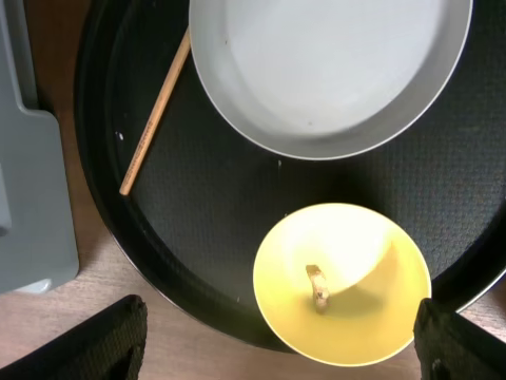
So how far away from us is the yellow bowl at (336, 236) in this picture?
Answer:
about 0.269 meters
Is the round black tray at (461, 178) beyond where the jaws end up after a 0.3 meters advance along their pointing direction? Answer yes or no.
Answer:
no
Would you say the yellow bowl is left or right of the gripper?
Answer:
right
What's the horizontal offset of the round black tray from the tool tip in this view?
Answer:
right: 0.130 meters
